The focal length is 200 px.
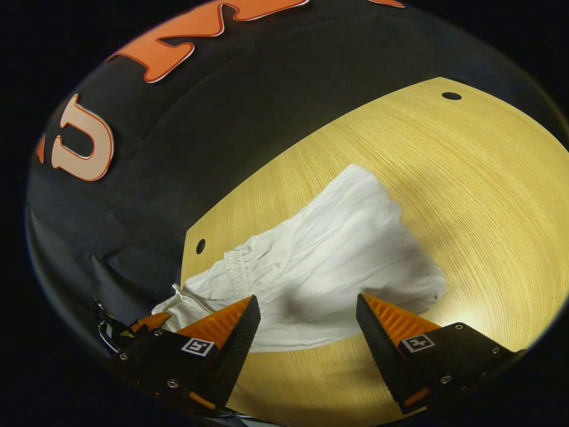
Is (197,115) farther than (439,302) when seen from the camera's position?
Yes

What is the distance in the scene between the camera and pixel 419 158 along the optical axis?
25.1 cm

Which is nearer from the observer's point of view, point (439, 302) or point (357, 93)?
point (439, 302)

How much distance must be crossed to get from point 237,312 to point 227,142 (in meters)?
0.46

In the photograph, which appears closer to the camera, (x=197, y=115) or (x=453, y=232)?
(x=453, y=232)

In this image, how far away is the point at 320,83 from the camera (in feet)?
1.17

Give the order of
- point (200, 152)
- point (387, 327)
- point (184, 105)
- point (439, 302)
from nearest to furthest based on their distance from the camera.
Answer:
point (387, 327) < point (439, 302) < point (184, 105) < point (200, 152)

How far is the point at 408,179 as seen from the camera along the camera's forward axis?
250mm

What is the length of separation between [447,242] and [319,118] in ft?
1.50

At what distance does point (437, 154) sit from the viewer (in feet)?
0.75

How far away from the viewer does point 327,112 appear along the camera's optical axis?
0.44 m

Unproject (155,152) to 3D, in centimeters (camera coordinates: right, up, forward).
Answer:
(-34.7, 18.4, 39.6)

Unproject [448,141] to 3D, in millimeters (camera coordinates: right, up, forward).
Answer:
(285, 150, 218)

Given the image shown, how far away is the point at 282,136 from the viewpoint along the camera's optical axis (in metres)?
0.48

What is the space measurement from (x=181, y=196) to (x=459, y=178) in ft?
2.32

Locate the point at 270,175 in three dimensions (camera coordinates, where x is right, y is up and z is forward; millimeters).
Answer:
(-40, 121, 523)

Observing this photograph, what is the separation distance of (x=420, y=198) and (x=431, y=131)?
17.9 cm

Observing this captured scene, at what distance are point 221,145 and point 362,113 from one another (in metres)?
0.39

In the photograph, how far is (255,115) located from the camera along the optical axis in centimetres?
40.9

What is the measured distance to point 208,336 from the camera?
0.280 feet

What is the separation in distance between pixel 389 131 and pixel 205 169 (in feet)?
1.60

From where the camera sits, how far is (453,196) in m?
0.19

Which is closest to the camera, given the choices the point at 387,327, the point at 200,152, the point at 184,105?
the point at 387,327
